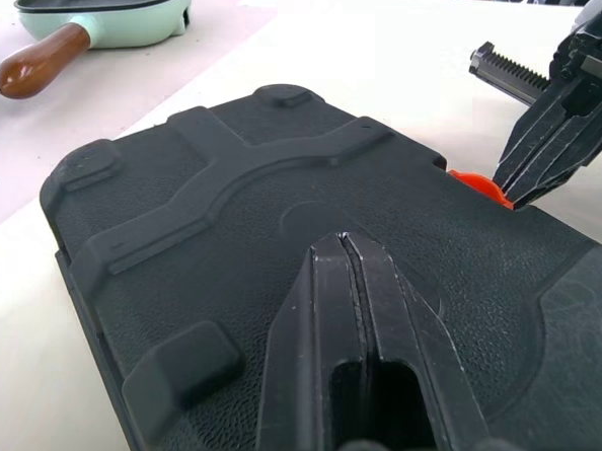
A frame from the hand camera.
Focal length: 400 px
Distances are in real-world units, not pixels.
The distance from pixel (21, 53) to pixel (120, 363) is 33.1cm.
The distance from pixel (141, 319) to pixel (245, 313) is 3.0cm.
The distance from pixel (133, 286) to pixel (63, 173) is 6.8cm.
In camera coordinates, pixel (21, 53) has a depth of 32.4cm.
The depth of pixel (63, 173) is 15.5cm.
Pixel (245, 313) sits 10.9cm from the camera.
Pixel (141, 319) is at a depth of 11.2cm.
